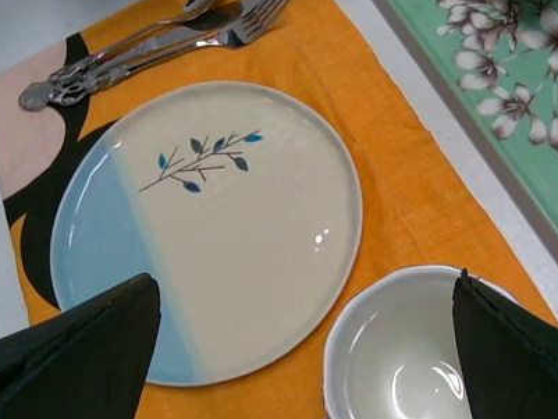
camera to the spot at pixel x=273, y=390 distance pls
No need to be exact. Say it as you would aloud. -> Thirty-one centimetres.
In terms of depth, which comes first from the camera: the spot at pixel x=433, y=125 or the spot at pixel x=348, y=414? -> The spot at pixel x=348, y=414.
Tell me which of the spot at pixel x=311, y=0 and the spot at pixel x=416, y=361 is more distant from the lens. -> The spot at pixel x=311, y=0.
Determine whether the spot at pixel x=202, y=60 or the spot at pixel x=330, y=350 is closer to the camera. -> The spot at pixel x=330, y=350.
